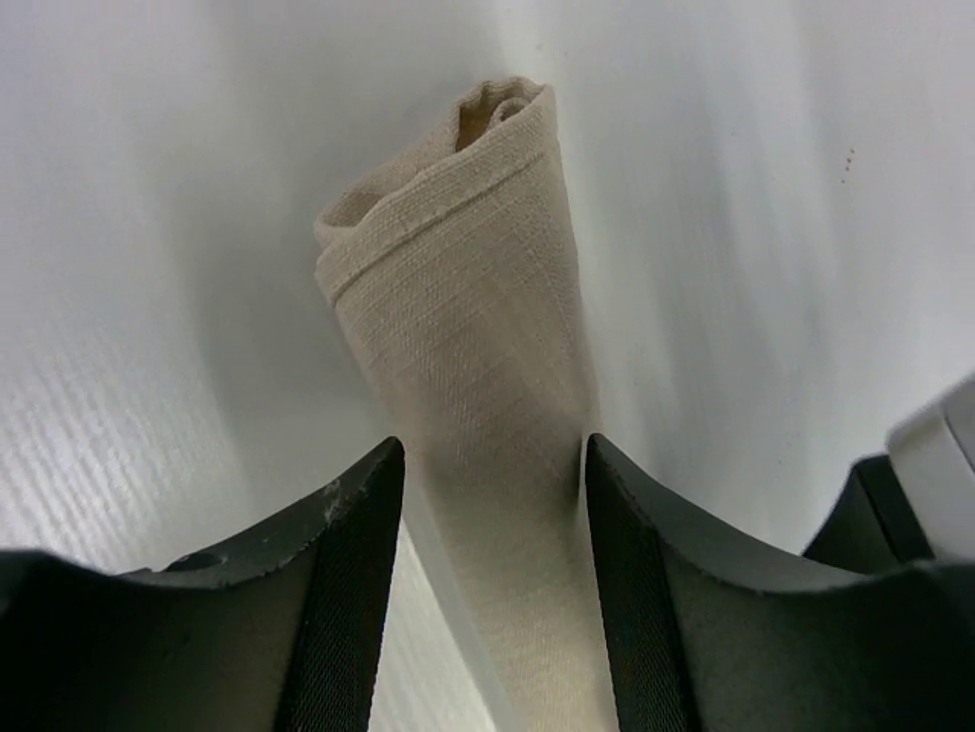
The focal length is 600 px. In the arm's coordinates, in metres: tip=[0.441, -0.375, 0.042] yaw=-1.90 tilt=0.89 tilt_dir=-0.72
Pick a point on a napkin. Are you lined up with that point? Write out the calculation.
Napkin: at (473, 305)
Where the gripper would land if lowered straight down: (489, 443)
Gap right in the picture ≈ -0.008 m
Gap up in the picture ≈ 0.034 m
Picture right, in the arm's axes = (cos(yaw), sin(yaw)) = (cos(-1.90), sin(-1.90)) = (-0.323, -0.946)
Picture up, in the arm's axes = (-sin(yaw), cos(yaw)) = (0.946, -0.323)
Move = gap right × picture right + gap up × picture up = -0.008 × (-0.323, -0.946) + 0.034 × (0.946, -0.323) = (0.035, -0.003) m
New position = tip + move = (0.441, -0.375) + (0.035, -0.003) = (0.476, -0.378) m
Length of the move = √(0.035² + (-0.003)²) = 0.035 m
Lined up (within 0.02 m)? 0.035 ≥ 0.02, so no
